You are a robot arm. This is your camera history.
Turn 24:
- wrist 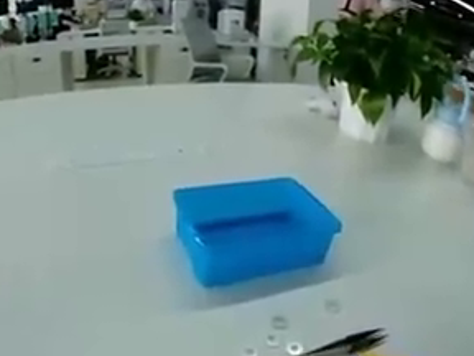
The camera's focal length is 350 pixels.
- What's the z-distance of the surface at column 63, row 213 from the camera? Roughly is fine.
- About 425 mm
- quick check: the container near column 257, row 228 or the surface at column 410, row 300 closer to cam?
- The surface at column 410, row 300
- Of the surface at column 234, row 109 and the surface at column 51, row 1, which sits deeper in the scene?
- The surface at column 51, row 1
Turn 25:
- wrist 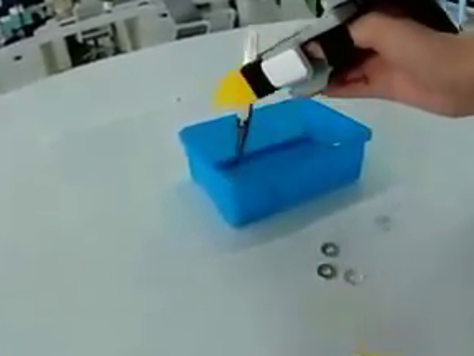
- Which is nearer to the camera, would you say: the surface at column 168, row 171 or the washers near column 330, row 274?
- The washers near column 330, row 274
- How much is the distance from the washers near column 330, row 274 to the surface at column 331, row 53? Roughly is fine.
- About 160 mm
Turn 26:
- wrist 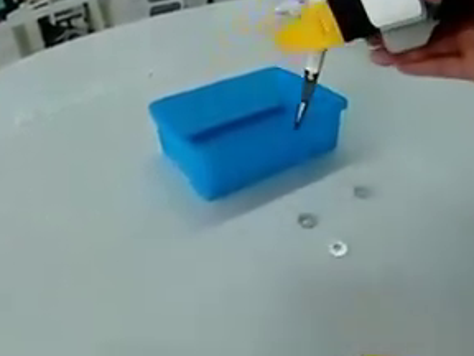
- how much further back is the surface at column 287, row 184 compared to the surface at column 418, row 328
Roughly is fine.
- About 123 mm
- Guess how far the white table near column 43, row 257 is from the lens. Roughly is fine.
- About 255 mm
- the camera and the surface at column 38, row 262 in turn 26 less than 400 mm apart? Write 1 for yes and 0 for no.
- 1
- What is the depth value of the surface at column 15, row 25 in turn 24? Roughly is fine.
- About 4042 mm
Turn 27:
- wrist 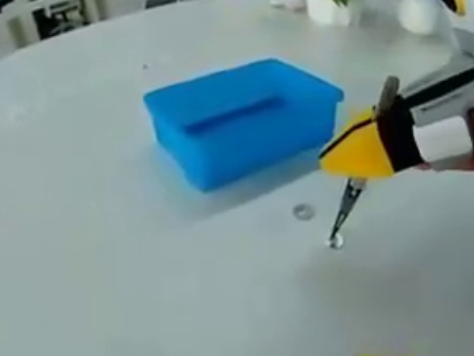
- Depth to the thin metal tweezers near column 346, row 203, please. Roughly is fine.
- About 233 mm
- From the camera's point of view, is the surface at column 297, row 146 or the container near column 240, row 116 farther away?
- The container near column 240, row 116
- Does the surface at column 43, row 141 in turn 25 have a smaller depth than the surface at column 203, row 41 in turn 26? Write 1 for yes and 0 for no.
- 1
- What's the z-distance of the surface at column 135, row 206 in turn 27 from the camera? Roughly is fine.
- About 289 mm
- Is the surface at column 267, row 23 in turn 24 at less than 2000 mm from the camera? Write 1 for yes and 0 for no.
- 0
